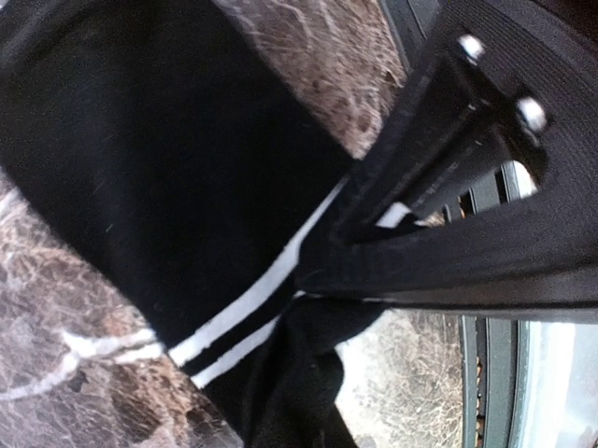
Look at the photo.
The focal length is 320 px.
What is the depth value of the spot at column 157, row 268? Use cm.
Estimated at 8.1 cm.

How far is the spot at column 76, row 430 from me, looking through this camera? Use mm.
About 73 mm.

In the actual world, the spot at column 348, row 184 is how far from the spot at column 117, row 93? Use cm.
Straight line: 6.8 cm.

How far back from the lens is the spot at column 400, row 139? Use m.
Somewhere near 0.063 m.

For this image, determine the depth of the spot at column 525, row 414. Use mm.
It's roughly 146 mm from the lens.

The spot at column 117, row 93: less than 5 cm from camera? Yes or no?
no

